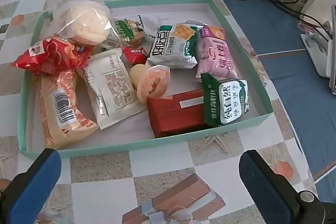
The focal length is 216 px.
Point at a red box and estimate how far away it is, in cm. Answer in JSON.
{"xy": [176, 115], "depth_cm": 22.1}
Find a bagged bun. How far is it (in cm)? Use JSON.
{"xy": [84, 22], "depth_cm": 22.4}
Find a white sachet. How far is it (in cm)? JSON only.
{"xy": [113, 91], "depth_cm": 23.3}
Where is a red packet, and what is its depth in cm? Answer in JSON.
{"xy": [50, 57], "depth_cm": 20.3}
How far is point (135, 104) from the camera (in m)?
0.244
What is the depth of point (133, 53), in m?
0.270
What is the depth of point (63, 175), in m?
0.204
